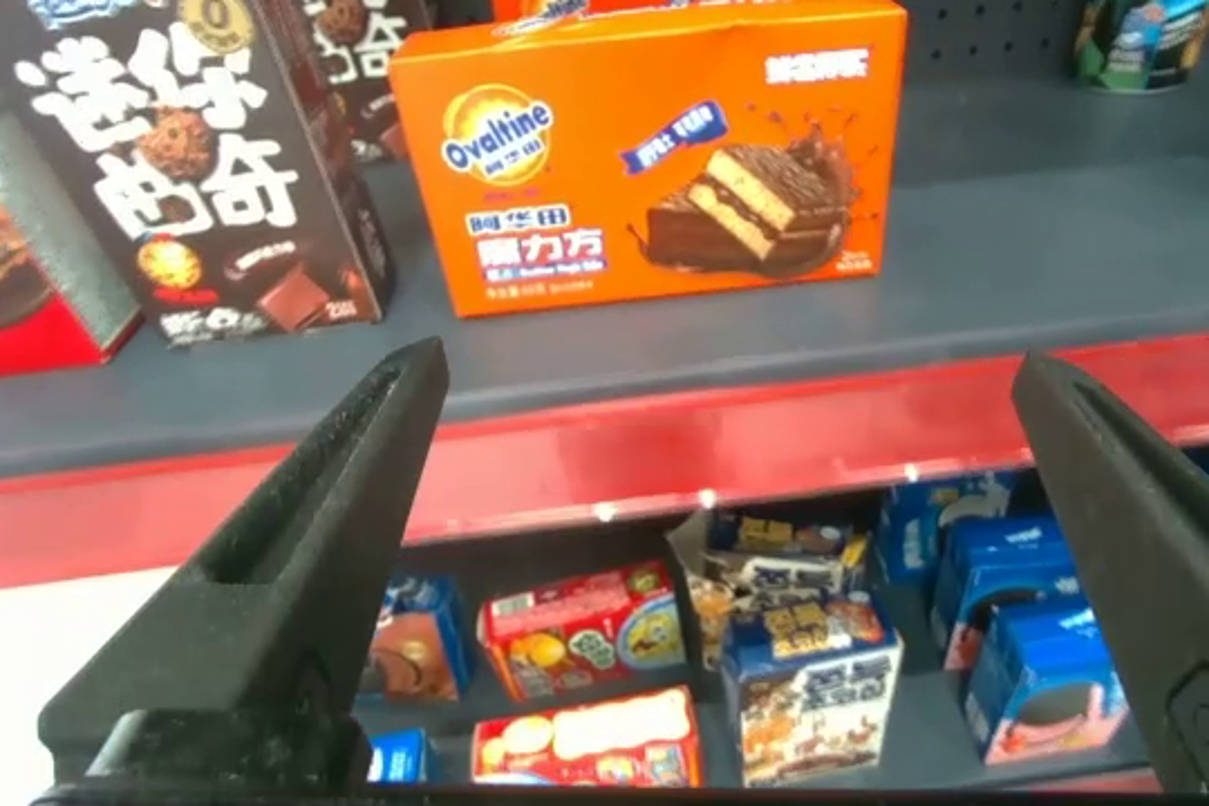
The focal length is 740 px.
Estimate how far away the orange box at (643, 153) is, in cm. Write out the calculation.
Real size: about 17.5 cm
Edges: (419, 176), (894, 129)
Apparent size = sqrt((894 - 419)^2 + (176 - 129)^2) = 477 px
Distance = focal length * real size / apparent size = 740 * 17.5 / 477 = 27.1 cm
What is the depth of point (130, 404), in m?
0.286
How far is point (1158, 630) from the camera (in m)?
0.086
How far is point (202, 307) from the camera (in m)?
0.300
